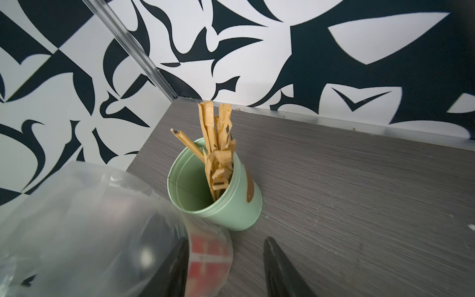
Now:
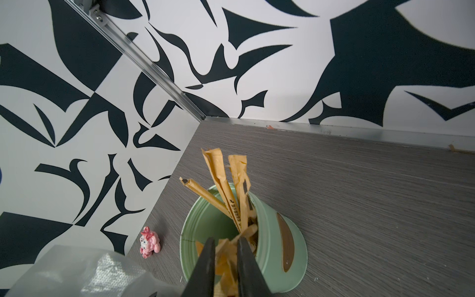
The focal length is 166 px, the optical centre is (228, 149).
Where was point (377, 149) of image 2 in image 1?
[313, 129]
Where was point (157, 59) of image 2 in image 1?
[134, 29]
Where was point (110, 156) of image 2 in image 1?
[72, 122]
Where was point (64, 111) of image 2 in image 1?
[20, 63]
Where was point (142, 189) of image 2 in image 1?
[106, 162]
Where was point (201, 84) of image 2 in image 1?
[179, 62]
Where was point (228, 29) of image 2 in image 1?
[213, 14]
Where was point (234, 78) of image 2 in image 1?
[212, 61]
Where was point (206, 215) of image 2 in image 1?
[188, 167]
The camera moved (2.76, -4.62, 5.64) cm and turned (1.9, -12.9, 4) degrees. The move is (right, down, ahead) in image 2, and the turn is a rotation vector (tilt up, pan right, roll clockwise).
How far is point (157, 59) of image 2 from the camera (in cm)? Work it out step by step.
Same point in image 1: (134, 29)
Lens distortion: small, but non-square pixels can throw off triangulation
Estimated depth ≈ 47.9 cm
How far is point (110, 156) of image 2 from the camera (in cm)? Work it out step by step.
Same point in image 1: (72, 122)
Lens distortion: small
With the camera's turn undone = (72, 122) rotated by (-1.9, 12.9, -4) degrees = (130, 139)
Parallax in x = 130 − 110 = 20 px
Pixels from centre = 130 − 228 = -98 px
Depth = (focal length × move right − pixels from centre × move ahead) / parallax = (166 × 2.76 − (-98) × 5.64) / 20 = (458.16 − (-552.72)) / 20 = 1010.88 / 20 = 50.5 cm
